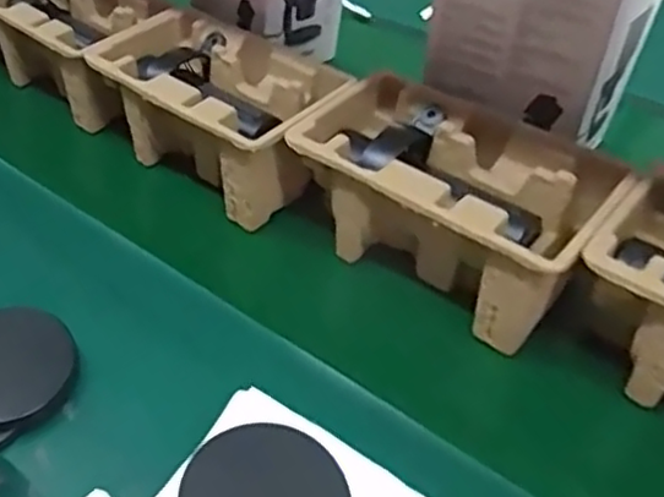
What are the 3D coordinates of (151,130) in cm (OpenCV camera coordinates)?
(-17.7, -11.6, 69.4)

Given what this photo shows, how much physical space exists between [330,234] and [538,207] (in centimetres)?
16.8

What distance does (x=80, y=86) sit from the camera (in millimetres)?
696

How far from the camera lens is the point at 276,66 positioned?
2.302 ft

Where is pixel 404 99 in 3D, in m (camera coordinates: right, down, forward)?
(0.060, -0.130, 0.645)

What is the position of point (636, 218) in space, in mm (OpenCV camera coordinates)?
(215, -26, 590)

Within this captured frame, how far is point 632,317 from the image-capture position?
21.18 inches

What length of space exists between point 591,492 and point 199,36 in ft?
1.661

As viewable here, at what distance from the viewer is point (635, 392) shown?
56.9cm

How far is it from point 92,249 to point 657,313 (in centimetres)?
41.3

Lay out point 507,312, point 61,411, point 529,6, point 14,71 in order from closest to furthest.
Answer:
point 61,411 → point 507,312 → point 529,6 → point 14,71

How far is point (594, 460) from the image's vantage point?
588 millimetres

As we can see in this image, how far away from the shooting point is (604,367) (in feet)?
1.950

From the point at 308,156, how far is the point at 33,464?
30.2 cm

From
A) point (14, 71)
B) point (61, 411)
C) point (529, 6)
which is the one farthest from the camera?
point (14, 71)

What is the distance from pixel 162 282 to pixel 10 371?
13.6 cm

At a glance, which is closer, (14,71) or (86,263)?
(86,263)

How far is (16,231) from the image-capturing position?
622 mm

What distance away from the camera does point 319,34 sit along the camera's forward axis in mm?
855

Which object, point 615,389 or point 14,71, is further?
point 14,71

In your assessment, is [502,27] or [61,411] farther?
[502,27]

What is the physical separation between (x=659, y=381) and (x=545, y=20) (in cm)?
29.8

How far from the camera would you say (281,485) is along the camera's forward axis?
1.452ft
